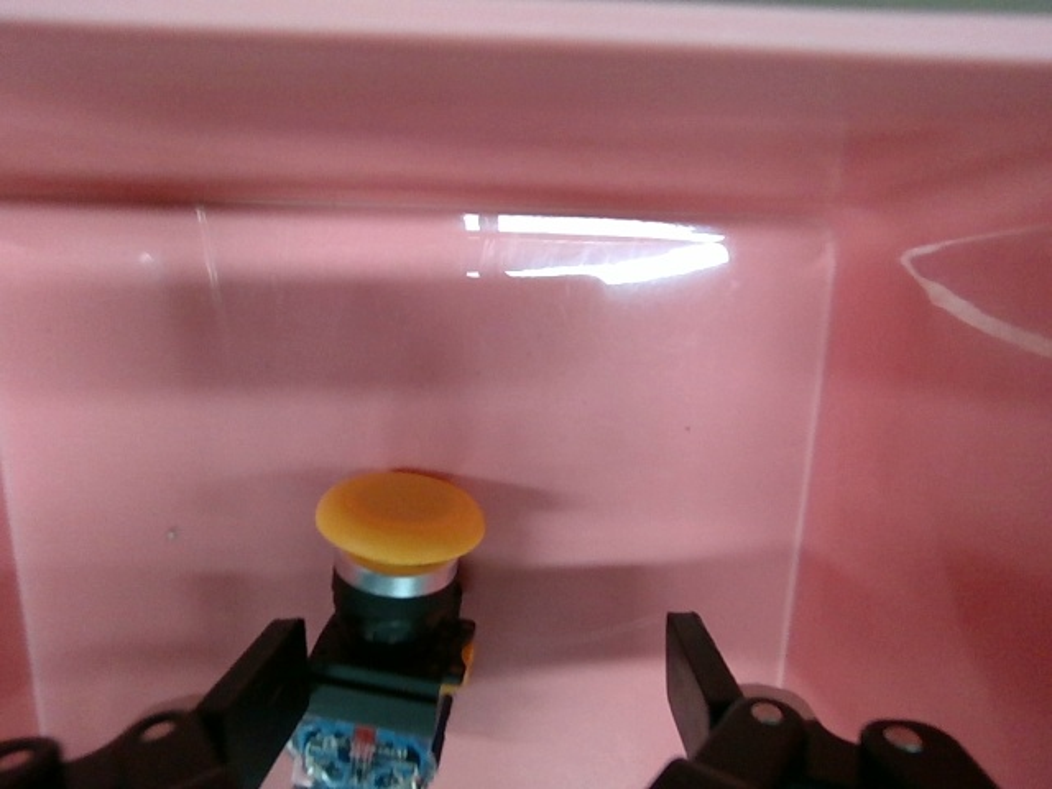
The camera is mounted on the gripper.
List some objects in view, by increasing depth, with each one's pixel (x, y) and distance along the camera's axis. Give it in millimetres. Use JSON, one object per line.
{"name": "yellow push button switch", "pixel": [390, 523], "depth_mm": 150}
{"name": "pink plastic bin", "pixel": [740, 318], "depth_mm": 162}

